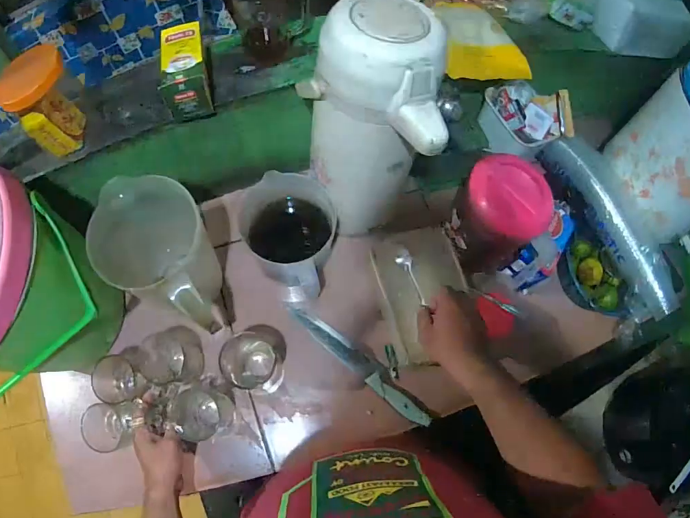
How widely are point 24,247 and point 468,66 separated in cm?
62.8

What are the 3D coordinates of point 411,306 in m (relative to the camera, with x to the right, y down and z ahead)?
(0.097, 0.068, 0.612)

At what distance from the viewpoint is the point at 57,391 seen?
0.602m

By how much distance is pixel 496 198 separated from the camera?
1.780 ft

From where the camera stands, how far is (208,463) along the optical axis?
0.596 meters

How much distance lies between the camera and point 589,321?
0.729 metres

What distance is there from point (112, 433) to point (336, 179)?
1.732ft

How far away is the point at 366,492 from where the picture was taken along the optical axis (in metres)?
0.320

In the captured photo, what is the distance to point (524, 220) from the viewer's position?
53.5 cm

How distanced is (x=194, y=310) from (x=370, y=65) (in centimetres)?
33.9

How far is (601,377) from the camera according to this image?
131.3 centimetres

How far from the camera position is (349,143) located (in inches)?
20.01

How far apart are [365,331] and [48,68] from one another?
0.625 m

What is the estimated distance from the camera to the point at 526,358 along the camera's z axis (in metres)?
0.768

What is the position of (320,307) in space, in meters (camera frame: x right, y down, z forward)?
(-0.042, 0.081, 0.713)

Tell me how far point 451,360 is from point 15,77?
25.72 inches

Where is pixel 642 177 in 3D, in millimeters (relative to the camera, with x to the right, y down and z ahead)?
(545, -164, 623)
